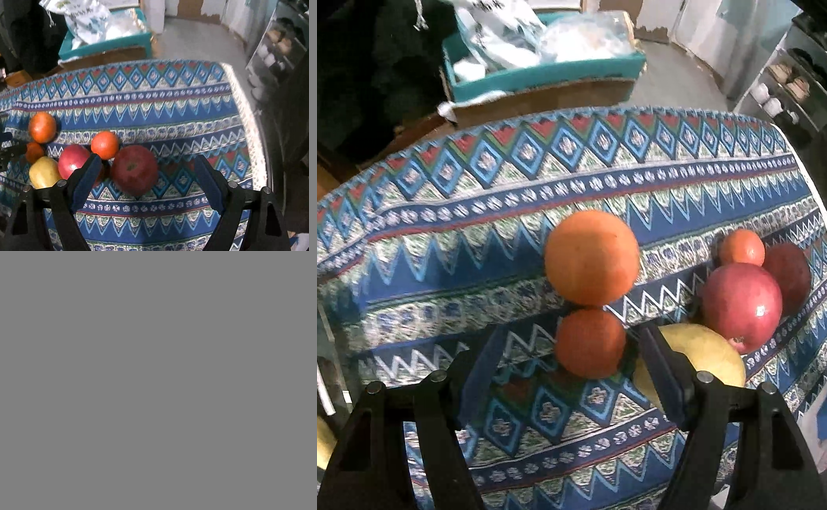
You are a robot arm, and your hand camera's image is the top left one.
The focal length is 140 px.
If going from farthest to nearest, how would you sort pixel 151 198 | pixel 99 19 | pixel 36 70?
pixel 36 70
pixel 99 19
pixel 151 198

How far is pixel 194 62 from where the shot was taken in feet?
0.886

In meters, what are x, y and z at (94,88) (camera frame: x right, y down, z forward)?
(-0.125, -0.078, 0.258)

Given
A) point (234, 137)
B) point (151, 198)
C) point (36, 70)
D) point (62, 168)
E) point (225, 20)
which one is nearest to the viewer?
point (62, 168)

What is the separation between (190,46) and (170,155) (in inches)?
39.13

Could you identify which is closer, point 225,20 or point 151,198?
point 151,198

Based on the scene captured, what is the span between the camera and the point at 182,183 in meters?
0.200

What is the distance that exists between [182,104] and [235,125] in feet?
0.364

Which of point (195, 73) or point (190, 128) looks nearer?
point (190, 128)

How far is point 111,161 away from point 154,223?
0.127 m

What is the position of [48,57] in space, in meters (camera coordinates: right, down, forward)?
(-0.600, -0.389, 0.525)

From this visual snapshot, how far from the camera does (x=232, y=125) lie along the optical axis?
0.722 feet

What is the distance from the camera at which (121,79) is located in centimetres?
26.3

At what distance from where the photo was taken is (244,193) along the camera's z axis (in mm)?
63

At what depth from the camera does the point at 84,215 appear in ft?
0.539

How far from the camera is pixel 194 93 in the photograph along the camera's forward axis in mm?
260

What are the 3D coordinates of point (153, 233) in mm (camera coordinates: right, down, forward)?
(1, 167, 159)

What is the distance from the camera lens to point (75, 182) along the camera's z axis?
0.230 ft

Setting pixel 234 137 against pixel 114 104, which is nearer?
pixel 234 137

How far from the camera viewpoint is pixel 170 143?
22.8cm

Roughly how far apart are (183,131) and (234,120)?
0.329 ft

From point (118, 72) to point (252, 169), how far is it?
32.3 cm

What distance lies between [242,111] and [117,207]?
28.3 cm
